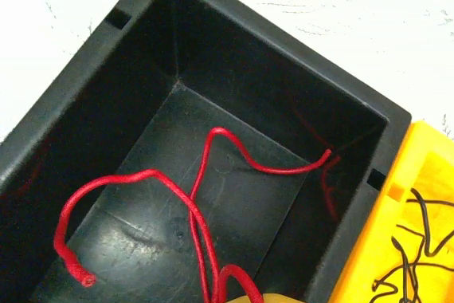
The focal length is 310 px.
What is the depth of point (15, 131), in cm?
9.6
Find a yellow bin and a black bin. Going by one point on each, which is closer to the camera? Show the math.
Yellow bin: at (431, 165), depth ≈ 13.5 cm
Black bin: at (169, 71), depth ≈ 16.3 cm
Comparison: 13.5 < 16.3
Closer to the camera: yellow bin
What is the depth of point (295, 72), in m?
0.126
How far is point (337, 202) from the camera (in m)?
0.128
